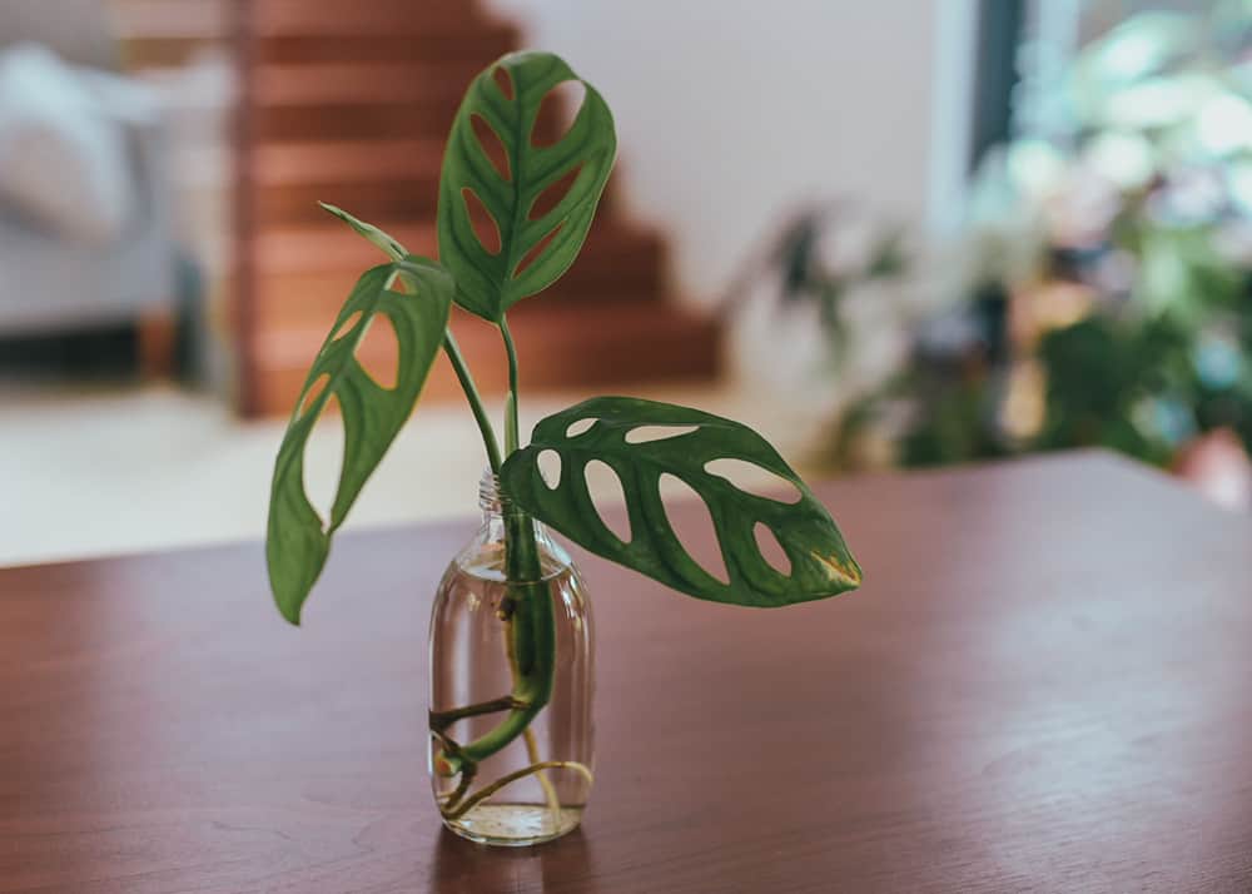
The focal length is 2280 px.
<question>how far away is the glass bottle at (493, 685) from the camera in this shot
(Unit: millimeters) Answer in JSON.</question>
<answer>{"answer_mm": 917}</answer>
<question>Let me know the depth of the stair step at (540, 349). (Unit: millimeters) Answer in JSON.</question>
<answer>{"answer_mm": 3747}</answer>
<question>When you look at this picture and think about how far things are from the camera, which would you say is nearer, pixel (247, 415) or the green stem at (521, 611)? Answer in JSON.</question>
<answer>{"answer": "green stem at (521, 611)"}</answer>
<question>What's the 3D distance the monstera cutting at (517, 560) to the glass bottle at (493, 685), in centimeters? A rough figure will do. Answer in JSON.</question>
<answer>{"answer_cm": 5}</answer>
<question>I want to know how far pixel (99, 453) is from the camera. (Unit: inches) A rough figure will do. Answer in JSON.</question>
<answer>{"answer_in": 129}</answer>
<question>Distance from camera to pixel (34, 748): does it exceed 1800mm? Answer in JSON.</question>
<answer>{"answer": false}</answer>
